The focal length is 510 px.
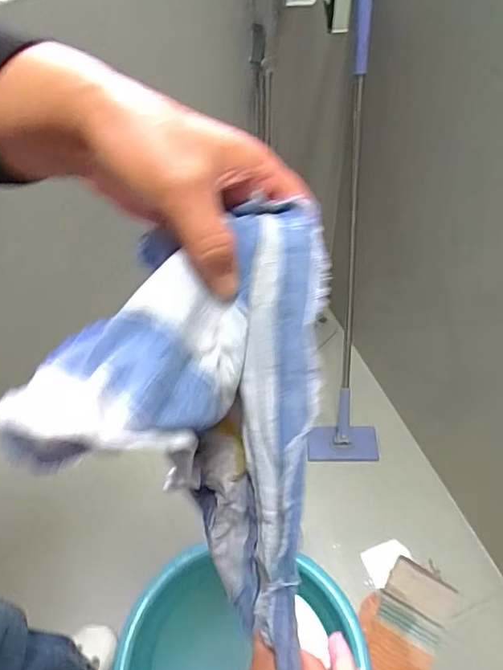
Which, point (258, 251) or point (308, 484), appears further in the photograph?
point (308, 484)

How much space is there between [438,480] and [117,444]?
101.5cm

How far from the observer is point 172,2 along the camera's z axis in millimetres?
672

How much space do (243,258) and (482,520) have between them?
991mm

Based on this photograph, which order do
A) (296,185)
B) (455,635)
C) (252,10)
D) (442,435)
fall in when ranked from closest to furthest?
(296,185) < (252,10) < (455,635) < (442,435)

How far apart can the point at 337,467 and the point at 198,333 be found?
3.105 ft

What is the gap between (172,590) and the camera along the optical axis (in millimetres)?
759

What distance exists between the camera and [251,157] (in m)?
0.256

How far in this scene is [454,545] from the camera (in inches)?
40.05

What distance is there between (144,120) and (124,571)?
1.169 m

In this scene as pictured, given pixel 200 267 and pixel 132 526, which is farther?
pixel 132 526

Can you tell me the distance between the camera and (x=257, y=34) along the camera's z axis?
0.726m

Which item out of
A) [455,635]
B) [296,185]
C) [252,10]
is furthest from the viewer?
[455,635]

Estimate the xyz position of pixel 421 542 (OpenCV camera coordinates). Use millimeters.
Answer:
(342, 419, 1032)

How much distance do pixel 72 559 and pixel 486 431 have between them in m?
0.969

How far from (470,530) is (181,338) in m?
1.000

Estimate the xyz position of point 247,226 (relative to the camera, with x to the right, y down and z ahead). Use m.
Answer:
(-0.002, -0.056, 0.260)

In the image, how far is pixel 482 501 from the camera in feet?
3.404

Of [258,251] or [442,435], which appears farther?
[442,435]

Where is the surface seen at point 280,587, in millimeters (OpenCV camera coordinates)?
(17, 148, 299)

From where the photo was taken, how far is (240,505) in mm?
385

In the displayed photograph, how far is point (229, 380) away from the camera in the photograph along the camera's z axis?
0.282 meters

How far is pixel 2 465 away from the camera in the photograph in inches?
47.89
